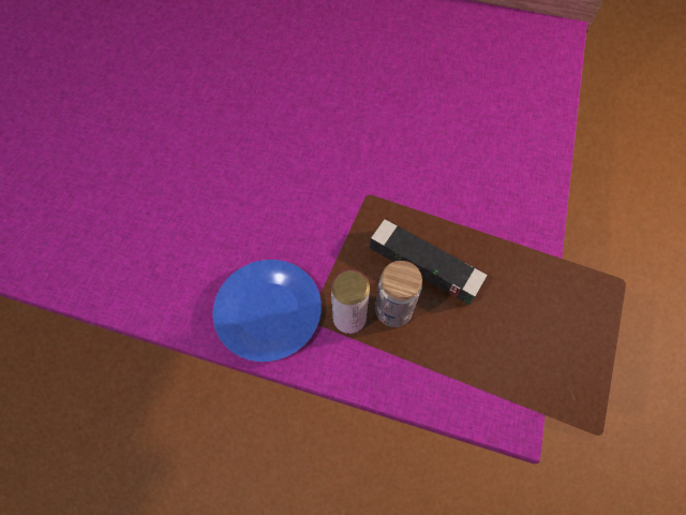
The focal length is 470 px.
> Work out how far the plate at column 267, row 310 is from the camera's viewpoint. No need to be exact.
762 millimeters.
> Which one is closer to the lens, the jar at column 398, row 293 or the box at column 428, row 261, in this image?
The jar.
> Tell me whether the spot at pixel column 569, row 251 is closer to the camera than the can at column 349, row 300. Return a boolean.
False
> farther from camera: the spot at pixel column 429, row 289 or the spot at pixel column 363, row 307?
The spot at pixel column 429, row 289.
> quick q: the spot at pixel column 419, row 277 under 1500 millimeters from the cam? Return a boolean.
True
> Along the viewing direction, how far away is the spot at pixel column 293, row 283? No need to be exact.
778 millimeters.
> Report the point-to-point distance between the jar at column 398, row 293 and the can at column 349, row 300. No need to be exact.
67 millimeters.
> How far apart are the spot at pixel column 293, row 283 and the spot at pixel column 243, row 327 in real space, point to point? No need to be exact.
106 millimeters.
